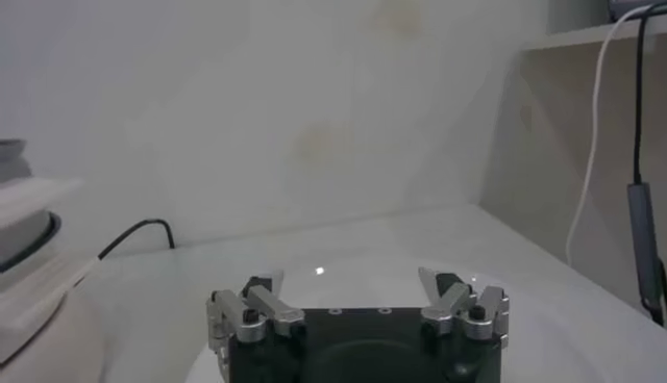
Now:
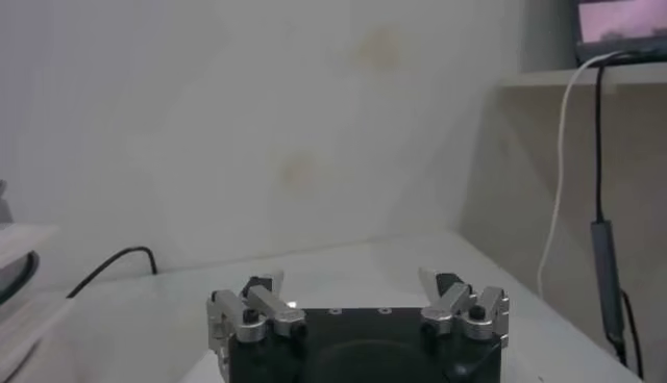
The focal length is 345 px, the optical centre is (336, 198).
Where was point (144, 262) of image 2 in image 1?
[161, 235]
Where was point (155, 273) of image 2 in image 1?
[172, 246]
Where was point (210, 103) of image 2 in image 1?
[224, 71]
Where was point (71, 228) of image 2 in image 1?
[88, 201]
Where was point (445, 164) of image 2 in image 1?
[466, 134]
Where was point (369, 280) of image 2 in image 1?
[389, 250]
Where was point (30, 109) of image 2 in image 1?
[44, 79]
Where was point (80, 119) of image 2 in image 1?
[94, 88]
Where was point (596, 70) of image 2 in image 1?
[638, 21]
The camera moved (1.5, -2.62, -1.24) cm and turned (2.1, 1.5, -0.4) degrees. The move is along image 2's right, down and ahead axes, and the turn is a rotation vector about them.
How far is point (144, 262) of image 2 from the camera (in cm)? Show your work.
Same point in image 1: (161, 235)
Lens distortion: small
With the camera's turn undone = (161, 235) rotated by (-2.1, -1.5, 0.4) degrees = (148, 247)
Parallax in y = 247 - 262 = -15 px
Pixels from centre = 247 - 198 = 49 px
Depth = (focal length * move down - pixels from centre * move ahead) / parallax = (345 * (-2.62) - 49 * (-1.24)) / (-15) = (-903.9 - (-60.76)) / (-15) = -843.14 / (-15) = 56.2 cm
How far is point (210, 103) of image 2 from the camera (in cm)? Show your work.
Same point in image 1: (224, 71)
Lens distortion: small
With the camera's turn undone = (224, 71) rotated by (-2.1, -1.5, 0.4) degrees = (216, 83)
Parallax in y = 83 - 103 = -20 px
Pixels from centre = 83 - 198 = -115 px
Depth = (focal length * move down - pixels from centre * move ahead) / parallax = (345 * (-2.62) - (-115) * (-1.24)) / (-20) = (-903.9 - 142.6) / (-20) = -1046.5 / (-20) = 52.3 cm
